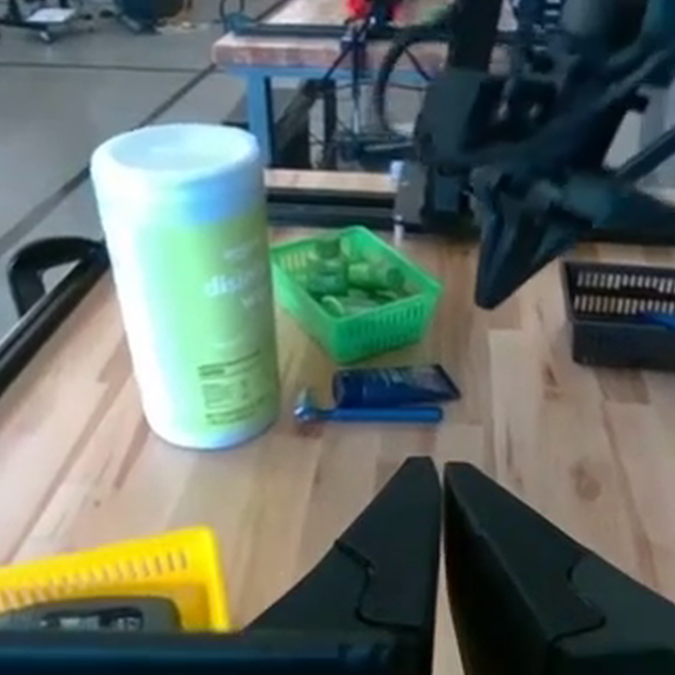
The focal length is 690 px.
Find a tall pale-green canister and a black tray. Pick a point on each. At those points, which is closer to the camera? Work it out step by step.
Tall pale-green canister: at (175, 172), depth ≈ 40.2 cm
Black tray: at (618, 293), depth ≈ 66.6 cm
Comparison: 40.2 < 66.6
Answer: tall pale-green canister
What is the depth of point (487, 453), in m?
0.528
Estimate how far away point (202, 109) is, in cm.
418.9
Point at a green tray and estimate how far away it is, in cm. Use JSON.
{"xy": [355, 336], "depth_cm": 59.4}
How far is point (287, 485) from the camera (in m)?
0.498
